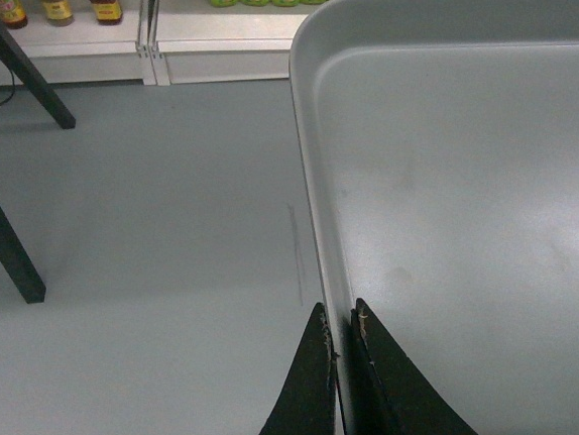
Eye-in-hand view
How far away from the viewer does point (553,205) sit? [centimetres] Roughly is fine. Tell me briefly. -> 12 cm.
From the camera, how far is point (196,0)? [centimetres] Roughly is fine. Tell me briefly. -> 137 cm from the camera.
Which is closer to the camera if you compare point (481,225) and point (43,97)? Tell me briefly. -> Going with point (481,225).
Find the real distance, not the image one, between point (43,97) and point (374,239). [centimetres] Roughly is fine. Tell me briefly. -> Somewhere around 124 cm.
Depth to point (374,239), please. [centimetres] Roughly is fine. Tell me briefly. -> About 11 cm.
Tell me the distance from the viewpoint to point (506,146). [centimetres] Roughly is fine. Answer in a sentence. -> I'd estimate 13 cm.
